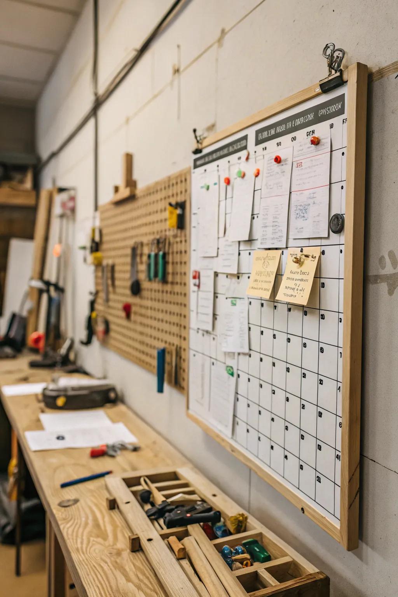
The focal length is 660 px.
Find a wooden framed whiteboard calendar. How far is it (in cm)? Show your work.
Pixel: (284, 343)
Endpoints: (284, 102), (305, 514)
Span in pixels = sqrt((305 - 284)^2 + (514 - 102)^2) = 413 px
Actual span ≈ 80.3 cm
Distance from the camera = focal length * actual span / span in pixels = 660 * 80.3 / 413 = 128.3 cm
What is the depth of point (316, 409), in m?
1.211
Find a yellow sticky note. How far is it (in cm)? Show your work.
Pixel: (299, 275)
Endpoints: (289, 302), (308, 247)
Span in pixels = sqrt((308 - 289)^2 + (302 - 247)^2) = 58 px
Actual span ≈ 11.0 cm
Distance from the camera = focal length * actual span / span in pixels = 660 * 11.0 / 58 = 125.2 cm
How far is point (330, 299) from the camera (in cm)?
117.8
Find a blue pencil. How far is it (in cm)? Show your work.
Pixel: (85, 479)
Endpoints: (60, 486), (111, 472)
Span in pixels = sqrt((111 - 60)^2 + (486 - 472)^2) = 53 px
Actual span ≈ 13.0 cm
Distance from the camera = focal length * actual span / span in pixels = 660 * 13.0 / 53 = 161.9 cm
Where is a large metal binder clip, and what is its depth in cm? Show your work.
Pixel: (332, 68)
Endpoints: (330, 91), (333, 43)
Span in pixels = sqrt((333 - 330)^2 + (91 - 43)^2) = 48 px
Actual span ≈ 8.5 cm
Distance from the camera = focal length * actual span / span in pixels = 660 * 8.5 / 48 = 116.9 cm
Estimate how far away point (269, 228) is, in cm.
132.5
